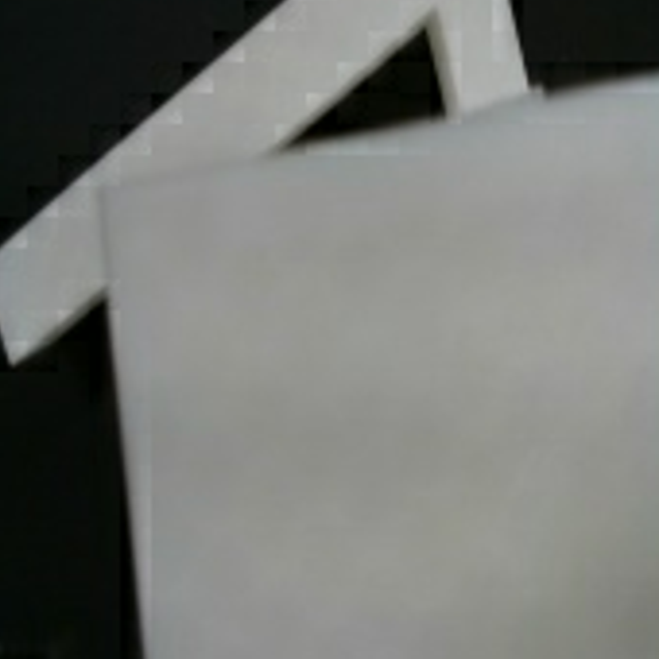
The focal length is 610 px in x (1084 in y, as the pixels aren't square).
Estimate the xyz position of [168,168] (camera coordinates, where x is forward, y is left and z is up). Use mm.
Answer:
(191, 50, 28)

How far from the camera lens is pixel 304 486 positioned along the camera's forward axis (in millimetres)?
61

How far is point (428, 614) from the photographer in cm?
6.0

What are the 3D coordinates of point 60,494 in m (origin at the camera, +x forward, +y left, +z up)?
(0.235, 0.102, -0.035)

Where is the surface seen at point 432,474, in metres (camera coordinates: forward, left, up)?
(0.059, -0.010, -0.008)

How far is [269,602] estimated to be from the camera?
2.45 inches

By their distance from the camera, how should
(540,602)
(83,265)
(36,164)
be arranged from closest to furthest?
(540,602)
(83,265)
(36,164)

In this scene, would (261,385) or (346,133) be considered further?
(346,133)

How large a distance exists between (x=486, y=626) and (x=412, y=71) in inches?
6.81

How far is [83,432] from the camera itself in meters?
0.233

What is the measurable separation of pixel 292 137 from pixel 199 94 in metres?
0.029

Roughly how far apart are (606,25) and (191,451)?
0.198m

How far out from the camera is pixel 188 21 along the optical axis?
0.720 feet

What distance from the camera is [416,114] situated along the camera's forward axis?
0.220 m

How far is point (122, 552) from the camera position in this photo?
0.775 ft

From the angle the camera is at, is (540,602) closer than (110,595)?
Yes

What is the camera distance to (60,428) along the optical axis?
0.765ft

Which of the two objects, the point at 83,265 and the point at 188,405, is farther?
the point at 83,265

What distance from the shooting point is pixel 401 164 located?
0.187 feet

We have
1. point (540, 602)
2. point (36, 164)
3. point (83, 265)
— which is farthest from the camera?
point (36, 164)

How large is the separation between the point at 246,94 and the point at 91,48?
0.069 meters
